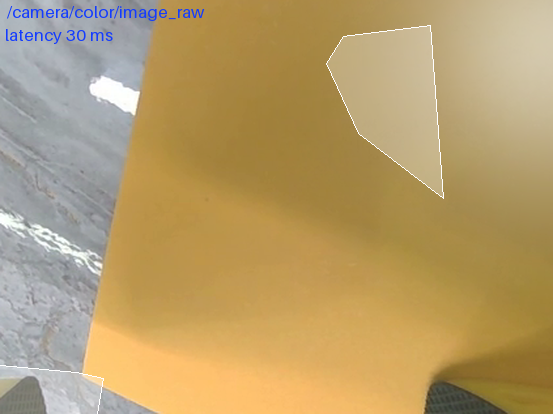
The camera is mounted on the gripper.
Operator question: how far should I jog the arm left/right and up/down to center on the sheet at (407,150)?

Right by 2.2 centimetres; up by 4.8 centimetres.

